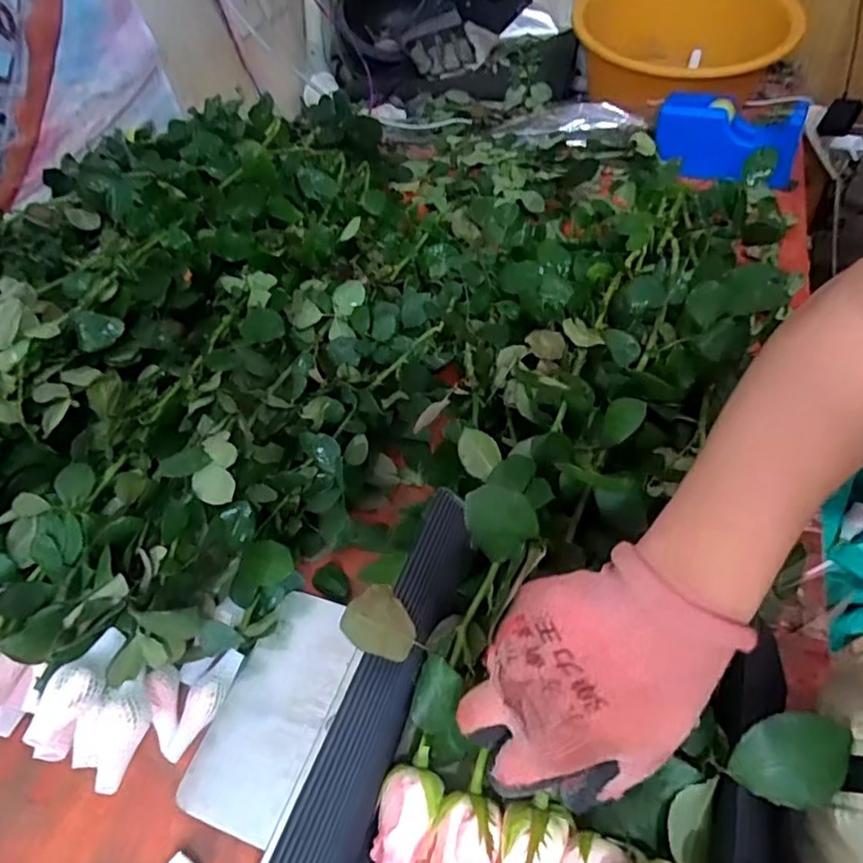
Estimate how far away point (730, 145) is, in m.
0.872
